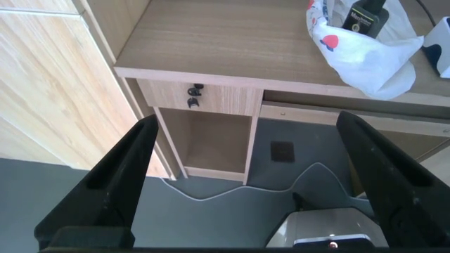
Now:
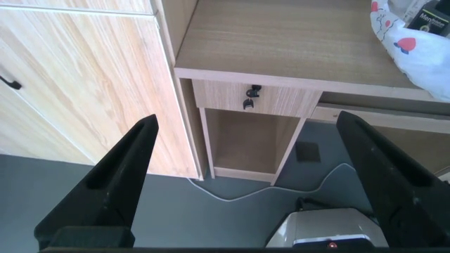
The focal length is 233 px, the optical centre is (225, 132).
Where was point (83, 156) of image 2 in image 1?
[52, 156]
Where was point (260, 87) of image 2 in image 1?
[202, 86]
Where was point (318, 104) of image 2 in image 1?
[263, 102]
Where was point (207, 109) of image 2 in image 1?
[161, 109]
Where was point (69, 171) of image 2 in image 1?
[44, 171]
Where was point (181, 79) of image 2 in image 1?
[127, 79]
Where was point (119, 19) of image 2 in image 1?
[48, 18]
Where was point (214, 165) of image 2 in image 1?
[184, 165]
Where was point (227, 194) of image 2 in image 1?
[199, 193]
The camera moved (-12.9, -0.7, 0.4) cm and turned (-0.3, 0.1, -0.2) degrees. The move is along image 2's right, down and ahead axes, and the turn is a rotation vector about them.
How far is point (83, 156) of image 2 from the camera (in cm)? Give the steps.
Same point in image 1: (52, 156)
Lens distortion: small
Corrected for the turn = (52, 156) rotated by (0.3, -0.1, 0.2) degrees = (51, 154)
Shift in x = 51 - 83 = -32 px
Pixels from centre = 51 - 225 = -174 px
Depth = (focal length · move right - pixels from centre · move ahead) / shift = (233 · (-12.9) - (-174) · 0.4) / (-32) = (-3005.7 - (-69.6)) / (-32) = -2936.1 / (-32) = 91.8 cm
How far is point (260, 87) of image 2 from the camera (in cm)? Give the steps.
Same point in image 1: (202, 86)
Lens distortion: small
Corrected for the turn = (202, 86) rotated by (0.3, -0.1, 0.2) degrees = (202, 85)
Shift in x = 202 - 260 = -58 px
Pixels from centre = 202 - 225 = -23 px
Depth = (focal length · move right - pixels from centre · move ahead) / shift = (233 · (-12.9) - (-23) · 0.4) / (-58) = (-3005.7 - (-9.2)) / (-58) = -2996.5 / (-58) = 51.7 cm
